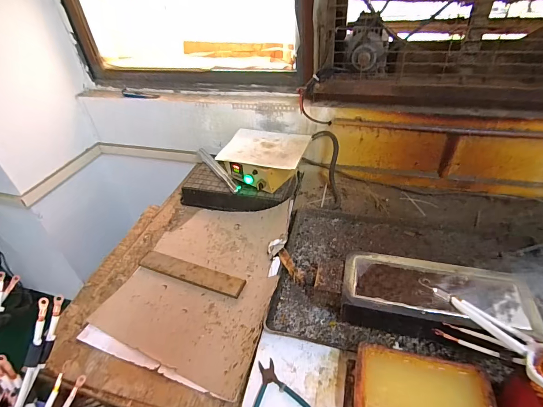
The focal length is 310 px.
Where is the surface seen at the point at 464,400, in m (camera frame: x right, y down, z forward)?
(0.297, 0.303, 0.475)

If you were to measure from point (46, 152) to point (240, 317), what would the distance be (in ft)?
3.443

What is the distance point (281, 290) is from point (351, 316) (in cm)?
16.5

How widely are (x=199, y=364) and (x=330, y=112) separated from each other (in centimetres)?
78.0

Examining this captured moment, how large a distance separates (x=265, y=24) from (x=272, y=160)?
17.42 inches

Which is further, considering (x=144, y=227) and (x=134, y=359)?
(x=144, y=227)

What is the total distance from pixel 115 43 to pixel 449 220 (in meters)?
1.288

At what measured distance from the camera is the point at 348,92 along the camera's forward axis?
0.935m

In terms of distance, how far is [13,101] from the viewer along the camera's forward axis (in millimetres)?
1041

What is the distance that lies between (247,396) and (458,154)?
880 millimetres

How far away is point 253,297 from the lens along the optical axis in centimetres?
72.5

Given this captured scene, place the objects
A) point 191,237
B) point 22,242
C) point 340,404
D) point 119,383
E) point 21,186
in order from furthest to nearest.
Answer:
point 22,242 > point 21,186 > point 191,237 > point 119,383 > point 340,404

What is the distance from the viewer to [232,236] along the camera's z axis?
90.3cm

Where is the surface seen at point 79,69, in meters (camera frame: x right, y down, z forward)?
(-0.759, -0.531, 1.227)

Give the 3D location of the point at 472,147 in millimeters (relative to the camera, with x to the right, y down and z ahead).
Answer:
(600, -168, 923)

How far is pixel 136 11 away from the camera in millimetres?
1051

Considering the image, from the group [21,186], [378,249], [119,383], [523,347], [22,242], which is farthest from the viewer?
[22,242]

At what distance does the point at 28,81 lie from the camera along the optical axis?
107.9 centimetres

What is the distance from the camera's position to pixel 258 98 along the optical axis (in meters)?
1.085

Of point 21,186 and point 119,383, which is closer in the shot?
point 119,383

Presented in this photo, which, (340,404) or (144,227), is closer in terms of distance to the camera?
(340,404)

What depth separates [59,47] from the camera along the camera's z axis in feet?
3.782

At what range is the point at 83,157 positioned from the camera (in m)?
1.287
